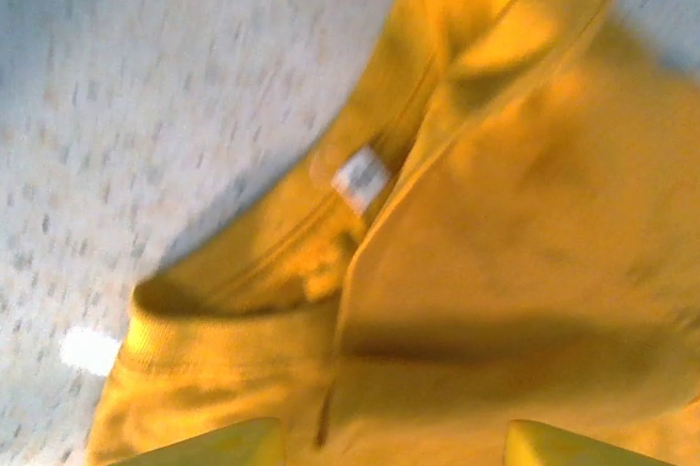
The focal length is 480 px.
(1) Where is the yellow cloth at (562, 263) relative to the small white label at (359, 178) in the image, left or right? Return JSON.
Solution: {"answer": "right"}
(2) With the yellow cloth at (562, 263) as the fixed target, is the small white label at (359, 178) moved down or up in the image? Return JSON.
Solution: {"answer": "down"}
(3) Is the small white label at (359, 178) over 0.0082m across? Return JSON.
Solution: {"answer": true}
